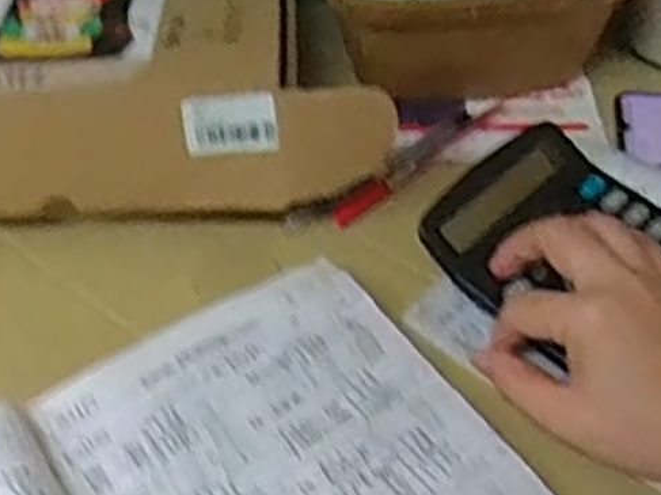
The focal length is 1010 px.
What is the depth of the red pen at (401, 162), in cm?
61.6
